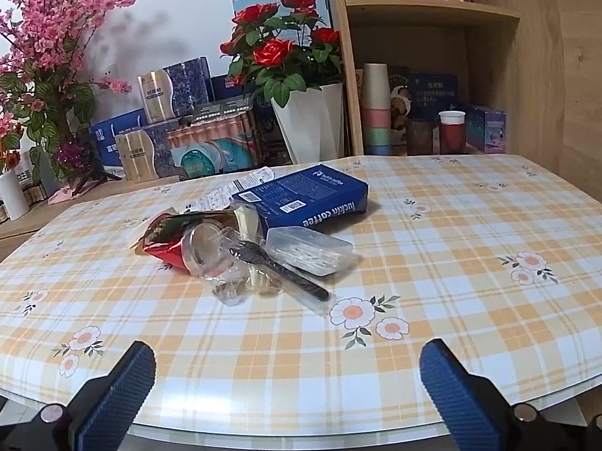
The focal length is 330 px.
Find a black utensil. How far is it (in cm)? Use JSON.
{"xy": [248, 251], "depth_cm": 31.8}
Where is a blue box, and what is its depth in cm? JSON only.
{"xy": [313, 195], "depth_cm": 41.9}
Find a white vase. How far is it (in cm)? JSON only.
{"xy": [313, 118], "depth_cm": 67.5}
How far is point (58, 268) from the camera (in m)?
0.443
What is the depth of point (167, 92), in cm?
83.4
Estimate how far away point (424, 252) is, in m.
0.339
